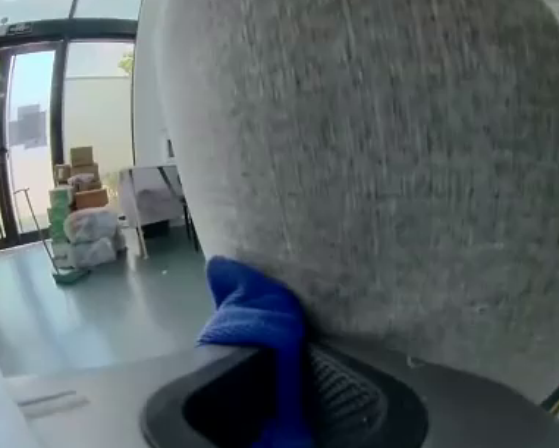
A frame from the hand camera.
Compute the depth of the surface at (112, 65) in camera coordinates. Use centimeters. It's 213.0 centimeters away.
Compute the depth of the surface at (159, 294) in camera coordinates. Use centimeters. It's 117.9 centimeters away.
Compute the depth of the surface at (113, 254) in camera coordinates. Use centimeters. It's 158.3 centimeters away.
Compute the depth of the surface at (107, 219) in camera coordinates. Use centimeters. It's 151.3 centimeters away.
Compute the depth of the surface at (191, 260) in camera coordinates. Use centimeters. It's 163.4 centimeters away.
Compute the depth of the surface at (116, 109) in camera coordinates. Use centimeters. It's 231.6 centimeters away.
